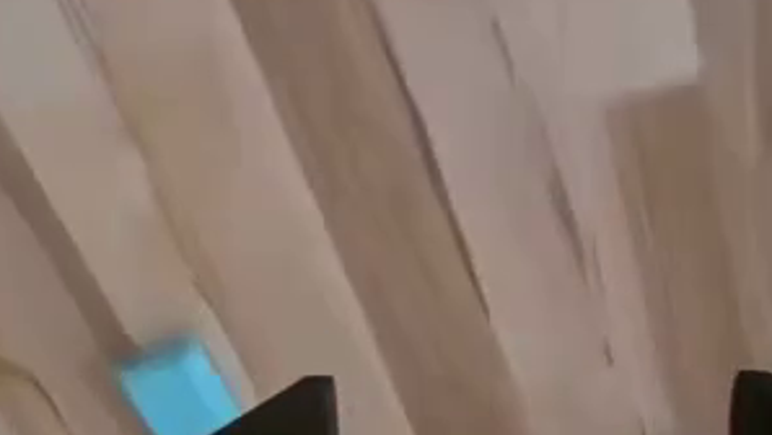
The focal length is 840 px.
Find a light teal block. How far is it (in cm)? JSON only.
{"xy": [180, 394], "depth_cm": 31.8}
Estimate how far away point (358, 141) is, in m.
0.276
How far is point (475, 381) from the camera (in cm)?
32.5
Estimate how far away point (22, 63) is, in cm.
26.5
